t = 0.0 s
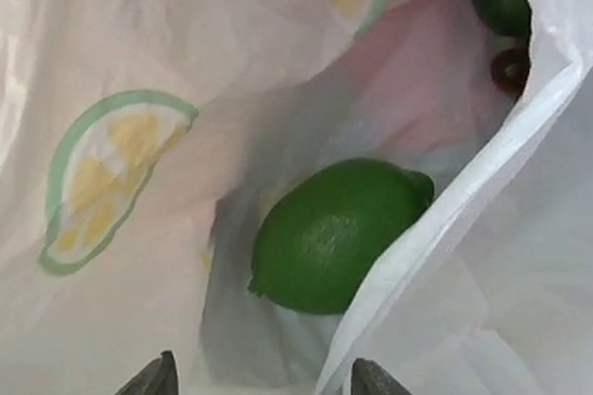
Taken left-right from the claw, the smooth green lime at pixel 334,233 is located 1 inch right.
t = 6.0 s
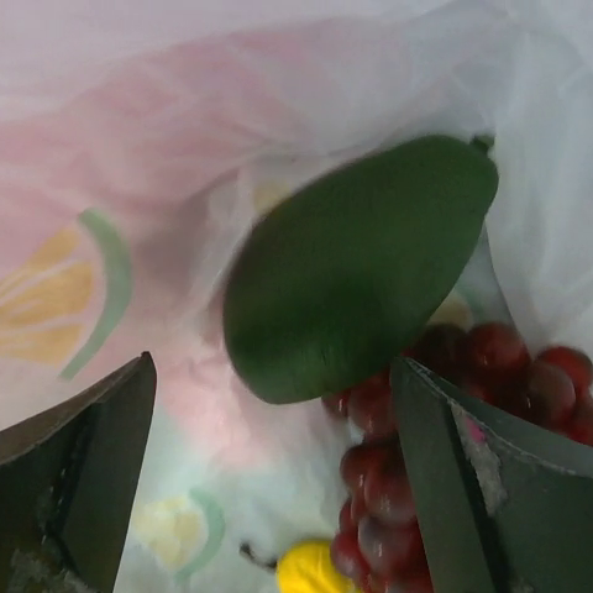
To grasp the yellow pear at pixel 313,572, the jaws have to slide right.
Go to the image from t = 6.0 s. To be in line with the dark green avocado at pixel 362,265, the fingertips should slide 1 inch right.
